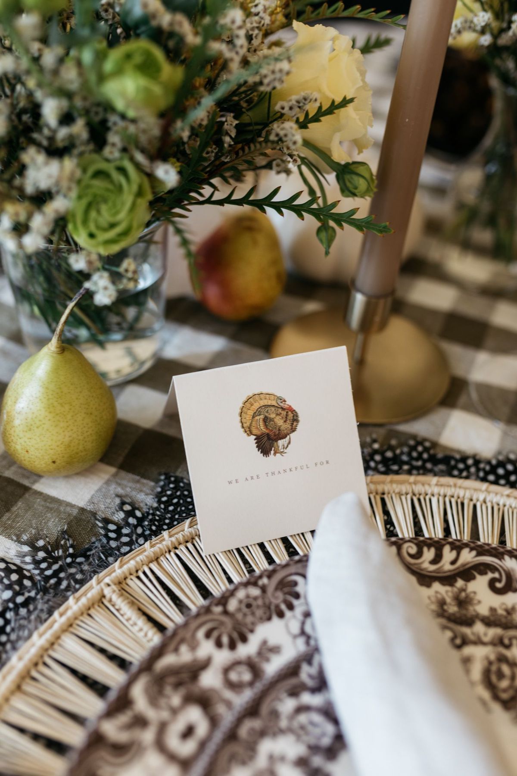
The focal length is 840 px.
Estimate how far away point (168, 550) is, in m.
0.421
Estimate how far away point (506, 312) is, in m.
0.662
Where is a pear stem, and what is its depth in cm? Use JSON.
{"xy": [63, 323], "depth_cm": 41.3}
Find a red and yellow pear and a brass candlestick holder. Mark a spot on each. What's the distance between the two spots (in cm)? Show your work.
Red and yellow pear: at (240, 267), depth ≈ 56.3 cm
Brass candlestick holder: at (374, 357), depth ≈ 56.3 cm
Gap in the image plane ≈ 10.8 cm
Depth gap = 56.3 − 56.3 = 0.0 cm
Straight-line distance = √(gap in the image plane² + depth gap²) = √(10.8² + 0.0²) = 10.8 cm
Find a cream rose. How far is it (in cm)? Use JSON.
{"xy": [331, 82], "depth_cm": 39.8}
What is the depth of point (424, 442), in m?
0.516
